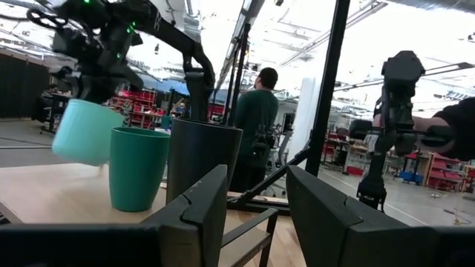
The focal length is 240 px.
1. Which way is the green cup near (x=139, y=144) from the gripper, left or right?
Left.
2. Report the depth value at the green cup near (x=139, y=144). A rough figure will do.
294mm.
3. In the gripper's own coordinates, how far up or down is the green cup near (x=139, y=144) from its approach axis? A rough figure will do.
56mm down.
